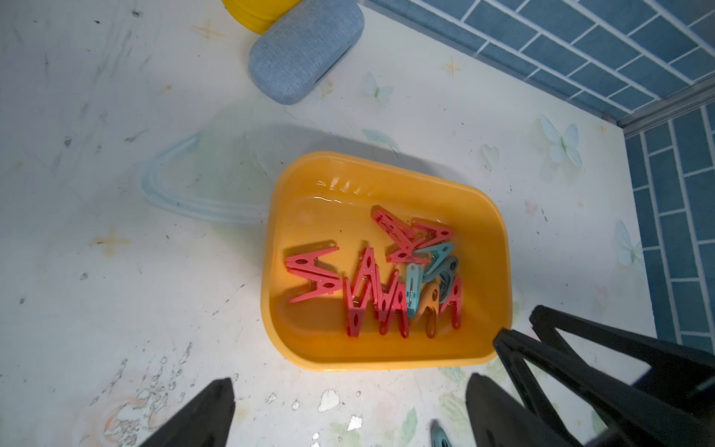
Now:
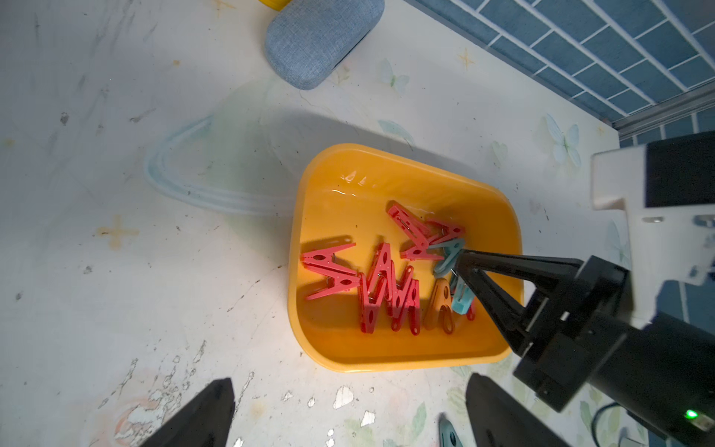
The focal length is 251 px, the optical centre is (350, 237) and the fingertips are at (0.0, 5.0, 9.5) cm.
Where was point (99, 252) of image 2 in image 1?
[95, 260]
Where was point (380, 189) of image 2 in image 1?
[363, 194]
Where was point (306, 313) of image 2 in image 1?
[289, 316]
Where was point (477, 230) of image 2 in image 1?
[466, 232]
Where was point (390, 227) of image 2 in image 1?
[375, 231]
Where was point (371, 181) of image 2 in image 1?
[352, 188]
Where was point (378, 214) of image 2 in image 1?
[363, 219]
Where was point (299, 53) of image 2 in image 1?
[279, 71]
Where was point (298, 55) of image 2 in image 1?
[278, 73]
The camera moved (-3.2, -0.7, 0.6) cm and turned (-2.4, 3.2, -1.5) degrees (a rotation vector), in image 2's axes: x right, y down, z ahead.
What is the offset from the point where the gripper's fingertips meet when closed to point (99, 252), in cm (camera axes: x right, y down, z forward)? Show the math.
Same point in image 1: (95, 260)
Lens distortion: small
Without the rotation = (95, 260) rotated by (2.4, -3.2, 1.5) degrees = (65, 243)
Parallax in x = 65 - 99 = -34 px
Pixels from centre = 65 - 350 = -285 px
Depth = (focal length * move right - pixels from centre * move ahead) / parallax = (251 * (-3.2) - (-285) * 0.6) / (-34) = (-803.2 - (-171)) / (-34) = -632.2 / (-34) = 18.6 cm
Right of the camera = (x - centre x) * depth / focal length = (99 - 350) * 18.6 / 251 = -18.6 cm
Down from the camera = (y - centre y) * depth / focal length = (252 - 237) * 18.6 / 251 = 1.1 cm
From the fingertips = (right, down, depth) - fingertips = (-18.6, 1.1, 18.6) - (0.0, 5.0, 9.5) = (-18.6, -3.9, 9.1) cm
Between the fingers? no
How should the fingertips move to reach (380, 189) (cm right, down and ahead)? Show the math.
Same point in image 1: (363, 194)
Lens distortion: small
Without the rotation = (363, 194) rotated by (2.4, -3.2, 1.5) degrees = (350, 183)
Parallax in x = 350 - 380 = -30 px
Pixels from centre = 350 - 350 = 0 px
Depth = (focal length * move right - pixels from centre * move ahead) / parallax = (251 * (-3.2) - 0 * 0.6) / (-30) = (-803.2 - 0) / (-30) = -803.2 / (-30) = 26.8 cm
Right of the camera: about 3.2 cm
Down from the camera: about -4.8 cm
From the fingertips = (right, down, depth) - fingertips = (3.2, -4.8, 26.8) - (0.0, 5.0, 9.5) = (3.2, -9.8, 17.3) cm
Between the fingers? no
